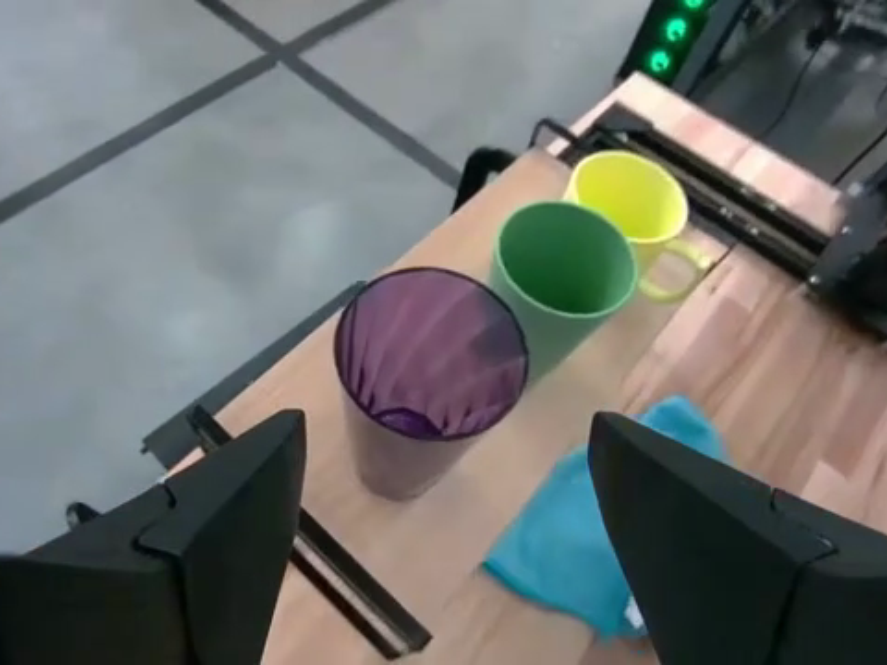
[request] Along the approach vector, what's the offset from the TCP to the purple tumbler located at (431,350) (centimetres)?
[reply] Roughly 22.3 centimetres.
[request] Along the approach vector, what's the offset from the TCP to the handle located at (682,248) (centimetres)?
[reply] Roughly 33.1 centimetres.
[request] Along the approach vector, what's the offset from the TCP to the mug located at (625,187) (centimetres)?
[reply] Roughly 37.2 centimetres.
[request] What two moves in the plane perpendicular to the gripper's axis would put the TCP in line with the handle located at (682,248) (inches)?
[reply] Go 7.5 inches to the right and 1.2 inches down.
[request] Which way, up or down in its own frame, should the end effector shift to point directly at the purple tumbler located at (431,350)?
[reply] It's down.
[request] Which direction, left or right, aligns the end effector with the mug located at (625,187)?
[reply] Right, no doubt.
